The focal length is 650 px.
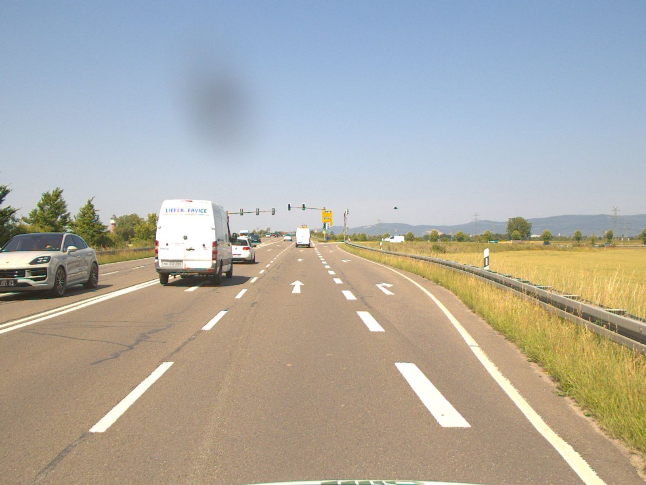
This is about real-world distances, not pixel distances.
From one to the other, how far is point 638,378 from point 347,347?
4.40 metres

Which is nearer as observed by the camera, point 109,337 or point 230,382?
point 230,382

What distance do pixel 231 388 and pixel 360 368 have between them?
69.8 inches

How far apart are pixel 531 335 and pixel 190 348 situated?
4702 millimetres

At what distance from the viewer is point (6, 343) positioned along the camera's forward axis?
9.30m

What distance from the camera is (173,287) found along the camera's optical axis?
64.5 ft

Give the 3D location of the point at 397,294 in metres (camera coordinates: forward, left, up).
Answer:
(18.35, -2.09, -1.38)

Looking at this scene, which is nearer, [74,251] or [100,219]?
[74,251]

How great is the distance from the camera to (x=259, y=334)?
34.3 feet

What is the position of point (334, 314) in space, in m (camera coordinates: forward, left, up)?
(13.39, -0.23, -1.40)

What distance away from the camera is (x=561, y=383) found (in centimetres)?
698

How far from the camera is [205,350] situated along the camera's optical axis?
894 cm

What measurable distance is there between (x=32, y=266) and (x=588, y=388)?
48.6 ft

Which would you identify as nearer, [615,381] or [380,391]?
[615,381]

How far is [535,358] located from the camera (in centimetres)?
847

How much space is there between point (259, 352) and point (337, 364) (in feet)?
4.16

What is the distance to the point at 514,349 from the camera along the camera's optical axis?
9.19 m

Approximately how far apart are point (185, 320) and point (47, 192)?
42.7 metres

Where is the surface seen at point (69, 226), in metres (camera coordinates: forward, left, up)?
(60.15, 23.18, 1.40)

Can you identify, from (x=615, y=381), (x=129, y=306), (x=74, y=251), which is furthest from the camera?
(x=74, y=251)

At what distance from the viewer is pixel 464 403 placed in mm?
6203

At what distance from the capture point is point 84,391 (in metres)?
6.53

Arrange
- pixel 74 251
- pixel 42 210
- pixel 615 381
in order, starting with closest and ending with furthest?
pixel 615 381
pixel 74 251
pixel 42 210
